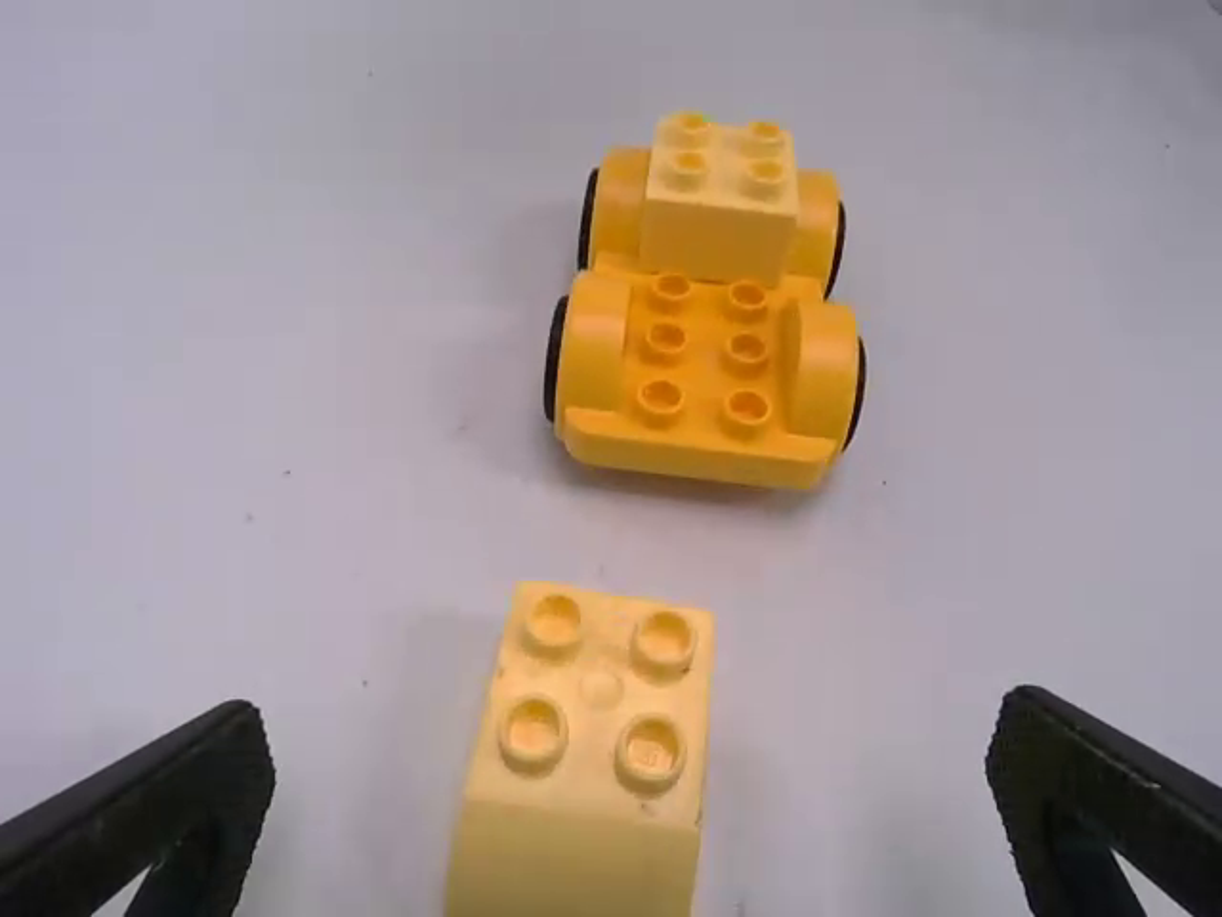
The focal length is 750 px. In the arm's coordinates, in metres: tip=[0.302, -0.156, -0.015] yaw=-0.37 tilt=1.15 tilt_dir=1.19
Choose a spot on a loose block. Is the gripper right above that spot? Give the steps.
Loose block: at (583, 824)
Where the gripper would land: (630, 745)
Offset right in the image: about -0.006 m
Offset up in the image: about -0.009 m
Image right, in the arm's axes = (cos(yaw), sin(yaw)) = (cos(-0.37), sin(-0.37)) = (0.932, -0.362)
Image up, in the arm's axes = (-sin(yaw), cos(yaw)) = (0.362, 0.932)
Move = offset right * image right + offset up * image up = -0.006 * (0.932, -0.362) + (-0.009) * (0.362, 0.932) = (-0.009, -0.006) m
Goal = tip + move = (0.302, -0.156) + (-0.009, -0.006) = (0.293, -0.162) m
Length of the move = sqrt((-0.009)^2 + (-0.006)^2) = 0.011 m
Lined up (within 0.02 m)? 0.011 < 0.02, so yes
